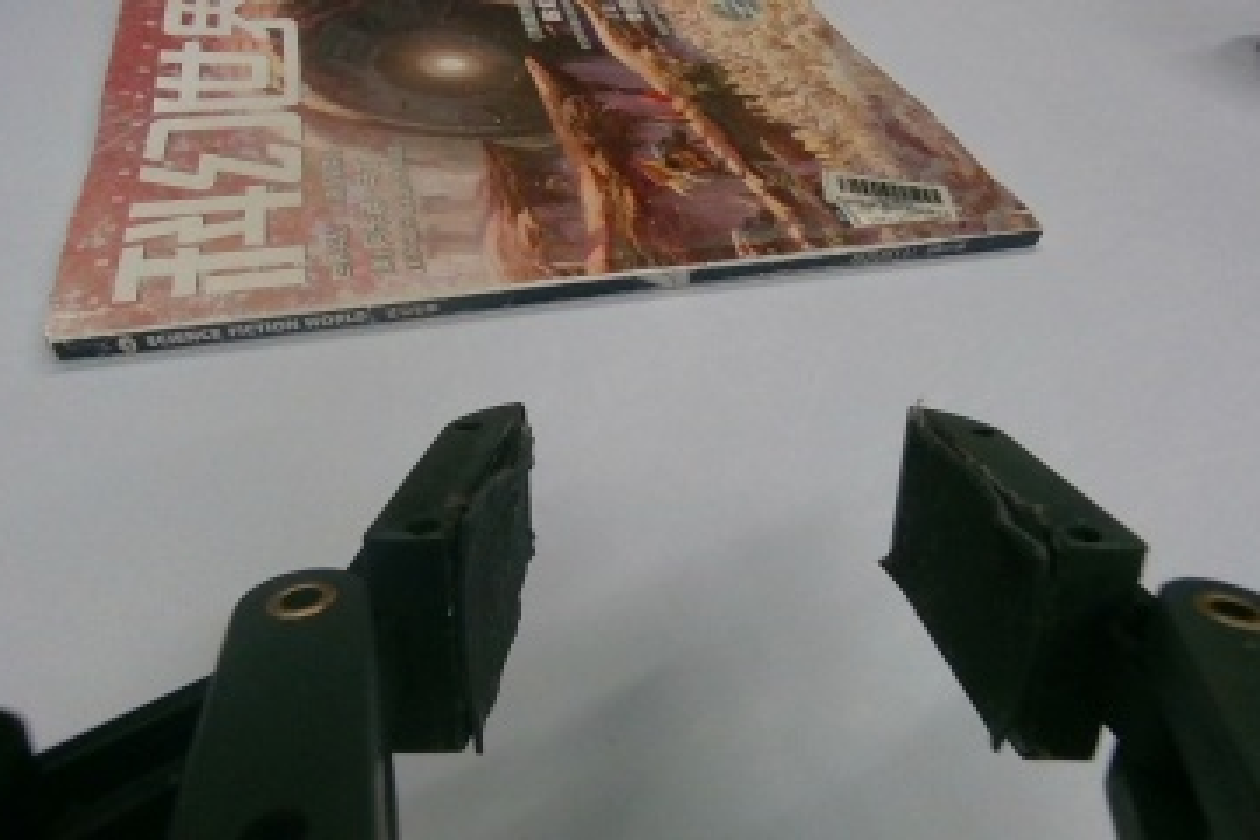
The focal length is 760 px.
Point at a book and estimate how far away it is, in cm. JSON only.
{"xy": [379, 162], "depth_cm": 21.7}
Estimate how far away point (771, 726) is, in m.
0.13
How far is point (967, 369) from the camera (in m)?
0.19
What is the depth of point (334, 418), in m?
0.16
